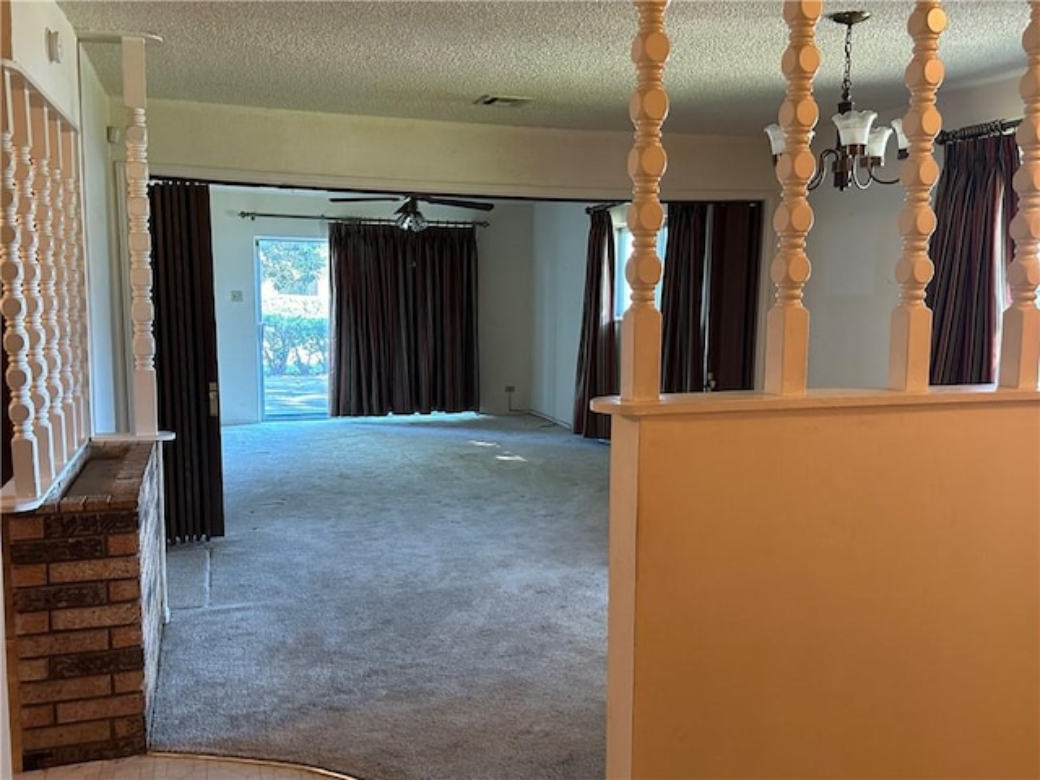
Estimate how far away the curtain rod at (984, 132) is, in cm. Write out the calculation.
Endpoints: (938, 137), (1019, 125)
Actual span ≈ 36.7 cm
Span in pixels = sqrt((1019 - 938)^2 + (137 - 125)^2) = 82 px
Focal length ≈ 830 px
Distance from the camera = focal length * actual span / span in pixels = 830 * 36.7 / 82 = 371.5 cm
